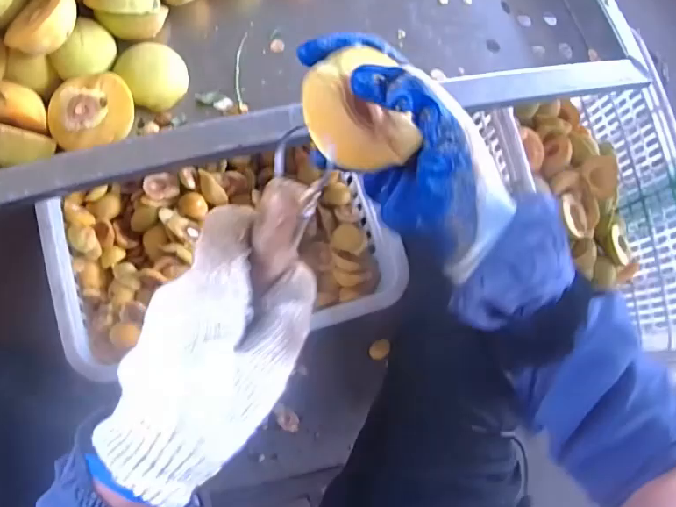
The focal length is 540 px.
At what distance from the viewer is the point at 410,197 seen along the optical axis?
0.300m

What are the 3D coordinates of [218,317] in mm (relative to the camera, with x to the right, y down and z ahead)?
(-51, 27, 227)

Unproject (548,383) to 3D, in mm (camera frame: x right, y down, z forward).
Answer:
(138, 80, 319)

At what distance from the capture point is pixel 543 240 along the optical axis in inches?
10.68

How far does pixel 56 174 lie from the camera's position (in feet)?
1.088

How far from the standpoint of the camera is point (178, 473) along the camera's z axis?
22.1cm

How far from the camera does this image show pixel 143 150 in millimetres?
348

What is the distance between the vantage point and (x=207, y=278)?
0.231 meters

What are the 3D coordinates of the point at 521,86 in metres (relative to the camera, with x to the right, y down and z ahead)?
(0.167, -0.138, 0.436)

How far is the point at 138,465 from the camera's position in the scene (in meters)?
0.217

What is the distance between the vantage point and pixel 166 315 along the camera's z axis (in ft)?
0.788

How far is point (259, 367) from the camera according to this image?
0.763 feet
